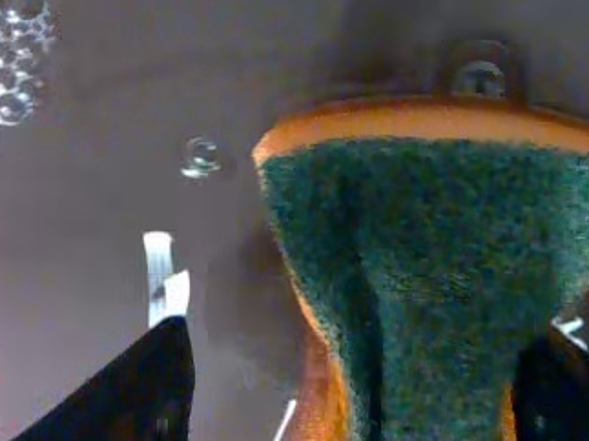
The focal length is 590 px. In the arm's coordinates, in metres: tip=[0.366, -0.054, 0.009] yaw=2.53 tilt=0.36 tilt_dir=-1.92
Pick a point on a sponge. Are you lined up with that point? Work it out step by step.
Sponge: pixel (453, 205)
Going straight down, the gripper lands at: (350, 345)
Offset right in the image: about 0.015 m
Offset up in the image: about 0.025 m
Image right, in the arm's axes = (cos(yaw), sin(yaw)) = (cos(2.53), sin(2.53)) = (-0.819, 0.574)
Image up, in the arm's axes = (-sin(yaw), cos(yaw)) = (-0.574, -0.819)
Move = offset right * image right + offset up * image up = 0.015 * (-0.819, 0.574) + 0.025 * (-0.574, -0.819) = (-0.027, -0.012) m
Goal = tip + move = (0.366, -0.054) + (-0.027, -0.012) = (0.339, -0.066) m
Length of the move = sqrt((-0.027)^2 + (-0.012)^2) = 0.030 m
Lined up (within 0.02 m)? 0.030 >= 0.02, so no
